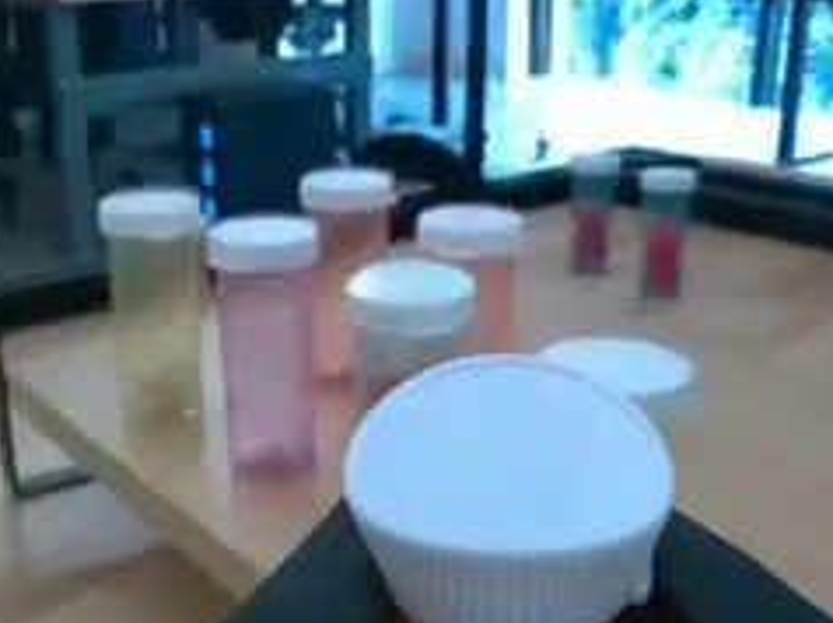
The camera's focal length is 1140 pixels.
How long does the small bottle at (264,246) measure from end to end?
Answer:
approx. 2.5 inches
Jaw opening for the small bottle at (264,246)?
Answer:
approx. 0.9 inches
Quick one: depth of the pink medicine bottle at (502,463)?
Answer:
approx. 3.5 inches
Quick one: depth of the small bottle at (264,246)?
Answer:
approx. 10.5 inches
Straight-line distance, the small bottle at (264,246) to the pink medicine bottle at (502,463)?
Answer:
approx. 7.2 inches
